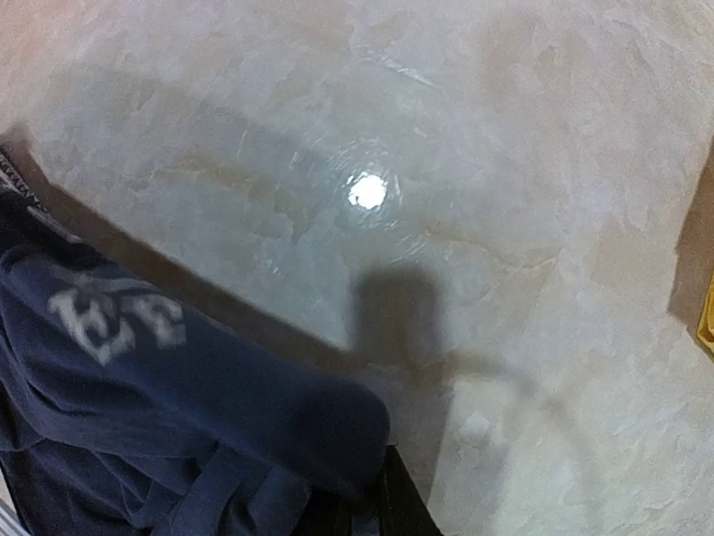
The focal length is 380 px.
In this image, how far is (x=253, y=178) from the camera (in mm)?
158

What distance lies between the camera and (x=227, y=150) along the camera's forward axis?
158mm

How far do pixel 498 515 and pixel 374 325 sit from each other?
0.402ft

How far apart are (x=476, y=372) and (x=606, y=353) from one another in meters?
0.067

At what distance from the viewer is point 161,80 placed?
15.9cm

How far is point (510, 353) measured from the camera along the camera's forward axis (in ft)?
0.510

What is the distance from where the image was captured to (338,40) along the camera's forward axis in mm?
154

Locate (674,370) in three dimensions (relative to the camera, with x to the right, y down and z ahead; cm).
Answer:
(16.9, 5.6, 15.0)

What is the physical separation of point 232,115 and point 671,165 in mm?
220

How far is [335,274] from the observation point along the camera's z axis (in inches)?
6.22

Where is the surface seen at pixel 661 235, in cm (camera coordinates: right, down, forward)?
(15.1, -1.6, 14.8)

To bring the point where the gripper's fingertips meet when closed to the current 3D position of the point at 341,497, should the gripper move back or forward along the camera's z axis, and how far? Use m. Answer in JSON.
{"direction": "back", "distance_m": 0.023}

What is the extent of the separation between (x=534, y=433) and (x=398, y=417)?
6.7 cm

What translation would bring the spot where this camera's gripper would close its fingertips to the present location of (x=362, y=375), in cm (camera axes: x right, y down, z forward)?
(0.0, -0.6, 6.6)

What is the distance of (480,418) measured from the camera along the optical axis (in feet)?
0.516

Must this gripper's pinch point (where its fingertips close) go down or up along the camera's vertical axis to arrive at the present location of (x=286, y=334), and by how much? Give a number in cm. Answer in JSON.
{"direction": "up", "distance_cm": 2.3}

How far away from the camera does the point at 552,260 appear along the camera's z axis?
153mm

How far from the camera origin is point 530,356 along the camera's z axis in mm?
155

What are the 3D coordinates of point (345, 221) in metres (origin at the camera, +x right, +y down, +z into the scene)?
(-0.006, -0.018, 0.157)

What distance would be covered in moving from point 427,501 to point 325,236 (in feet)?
0.447

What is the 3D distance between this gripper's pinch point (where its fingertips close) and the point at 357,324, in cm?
7.1

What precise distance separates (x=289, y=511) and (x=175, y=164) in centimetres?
15.3
